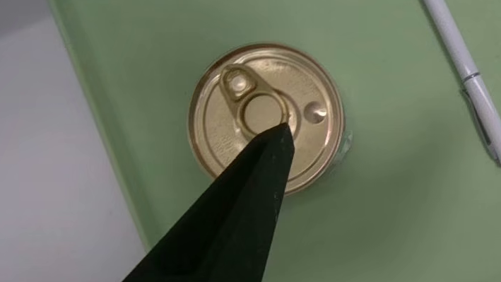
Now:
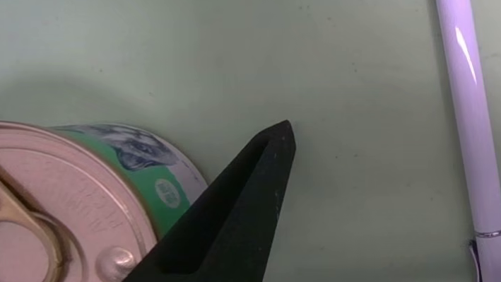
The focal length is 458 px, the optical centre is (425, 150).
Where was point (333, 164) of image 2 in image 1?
[373, 68]
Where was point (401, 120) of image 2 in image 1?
[405, 34]
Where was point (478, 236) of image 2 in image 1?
[465, 82]
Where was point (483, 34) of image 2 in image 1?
out of view
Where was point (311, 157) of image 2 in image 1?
[360, 68]
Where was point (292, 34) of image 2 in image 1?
[334, 5]
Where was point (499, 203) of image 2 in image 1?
[471, 61]
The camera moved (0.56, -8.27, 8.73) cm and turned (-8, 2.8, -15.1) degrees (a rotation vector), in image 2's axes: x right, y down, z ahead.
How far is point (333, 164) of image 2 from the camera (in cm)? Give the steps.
Match in image 1: (373, 68)
Lens distortion: small
Corrected for the turn = (373, 68) rotated by (8, -2.8, 15.1) degrees = (381, -14)
Shift in y = -14 − 164 = -178 px
Pixels from centre = -14 − 150 = -164 px
Depth = (focal length × move down − pixels from centre × move ahead) ÷ shift = (458 × (-8.27) − (-164) × 8.73) ÷ (-178) = (-3787.66 − (-1431.72)) ÷ (-178) = -2355.94 ÷ (-178) = 13.2 cm
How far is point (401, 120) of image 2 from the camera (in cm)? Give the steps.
Match in image 1: (405, 34)
Lens distortion: small
Corrected for the turn = (405, 34) rotated by (8, -2.8, 15.1) degrees = (422, -41)
Shift in y = -41 − 120 = -161 px
Pixels from centre = -41 − 150 = -191 px
Depth = (focal length × move down − pixels from centre × move ahead) ÷ shift = (458 × (-8.27) − (-191) × 8.73) ÷ (-161) = (-3787.66 − (-1667.43)) ÷ (-161) = -2120.23 ÷ (-161) = 13.2 cm
